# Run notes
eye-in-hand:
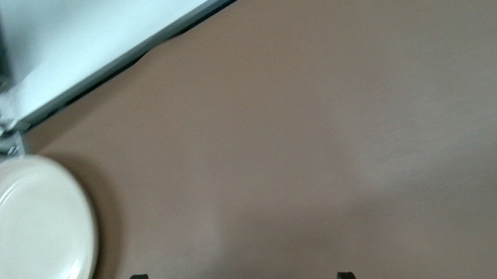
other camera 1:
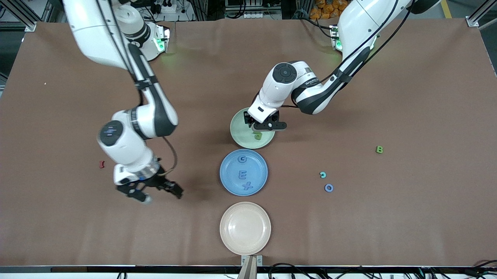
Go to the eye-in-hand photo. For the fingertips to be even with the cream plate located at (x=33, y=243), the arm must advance 8 in.
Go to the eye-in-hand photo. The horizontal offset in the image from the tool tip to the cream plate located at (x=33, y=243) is 10 in left.
